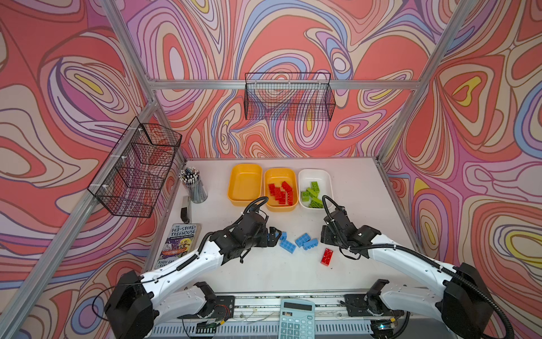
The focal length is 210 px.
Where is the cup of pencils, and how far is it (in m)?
(190, 177), 0.915 m
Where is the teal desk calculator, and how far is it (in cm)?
(297, 315), 70.9 cm
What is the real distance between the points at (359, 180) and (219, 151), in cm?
82.7
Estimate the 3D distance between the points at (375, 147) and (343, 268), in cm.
77.3
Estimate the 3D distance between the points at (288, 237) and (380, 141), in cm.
79.1
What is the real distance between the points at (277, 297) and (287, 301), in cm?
6.5
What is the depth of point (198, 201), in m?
1.030
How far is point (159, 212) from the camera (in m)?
1.028
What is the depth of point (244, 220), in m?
0.613
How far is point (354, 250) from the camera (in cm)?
59.4
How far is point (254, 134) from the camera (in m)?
1.163
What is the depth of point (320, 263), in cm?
84.5
